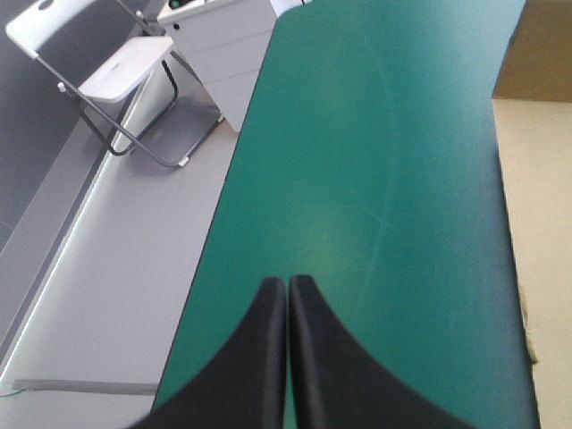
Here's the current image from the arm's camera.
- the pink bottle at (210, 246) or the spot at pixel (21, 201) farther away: not in view
- the spot at pixel (148, 349) range from camera (millimeters): 1475
- depth reading for the box at (541, 197) (millimeters): 329
